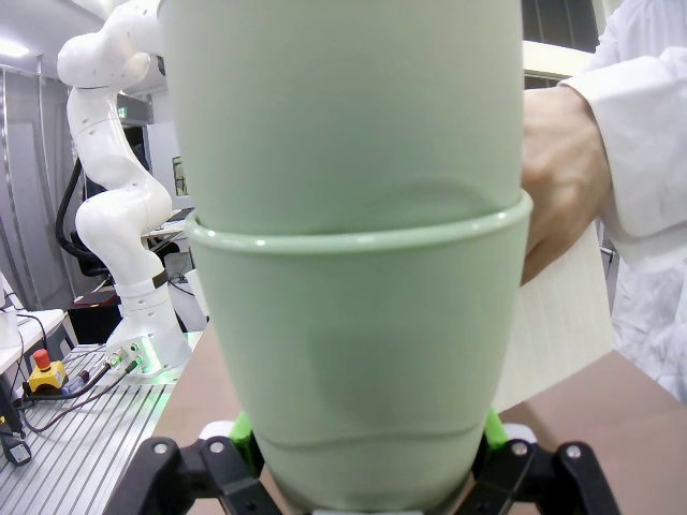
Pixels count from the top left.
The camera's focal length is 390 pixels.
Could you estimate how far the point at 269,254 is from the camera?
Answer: The depth is 0.061 metres.
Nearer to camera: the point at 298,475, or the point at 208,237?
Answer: The point at 208,237 is closer.
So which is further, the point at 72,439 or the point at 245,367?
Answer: The point at 72,439, it's more distant.
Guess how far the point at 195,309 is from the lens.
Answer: That's 2.462 metres.
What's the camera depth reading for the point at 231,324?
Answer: I'd estimate 0.073 metres.
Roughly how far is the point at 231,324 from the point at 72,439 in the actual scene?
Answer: Roughly 0.731 metres in a straight line.
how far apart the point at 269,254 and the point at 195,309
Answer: They're about 2.609 metres apart.
